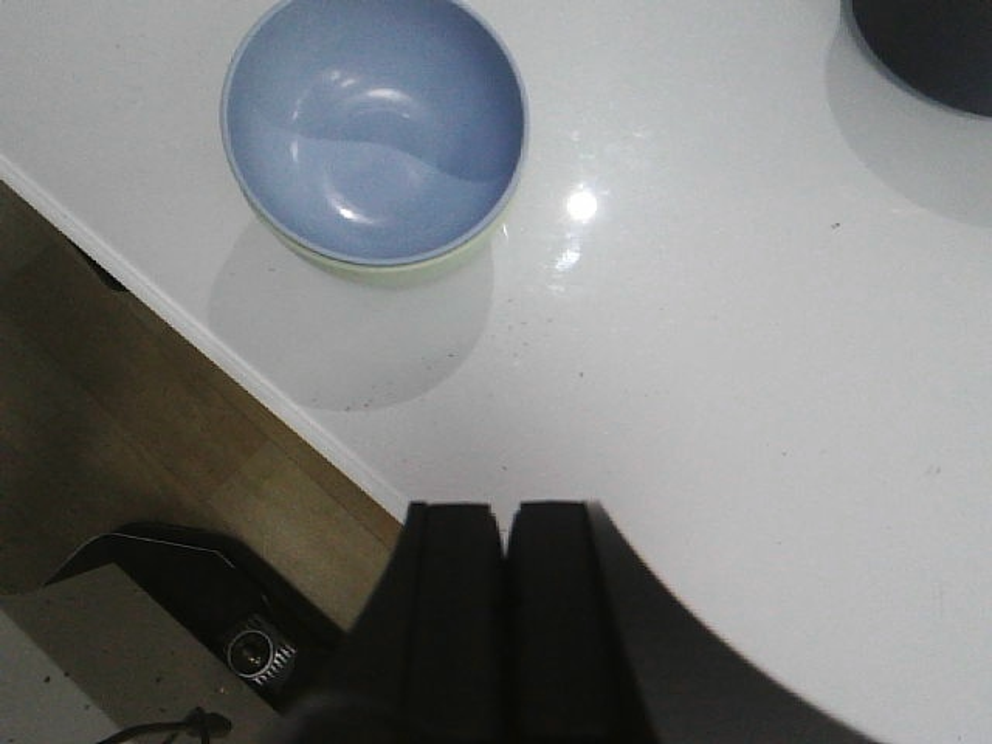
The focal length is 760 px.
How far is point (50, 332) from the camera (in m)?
1.170
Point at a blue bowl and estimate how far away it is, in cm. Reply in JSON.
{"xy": [374, 117], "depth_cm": 39.2}
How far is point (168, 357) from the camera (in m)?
1.165
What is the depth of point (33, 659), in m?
0.633
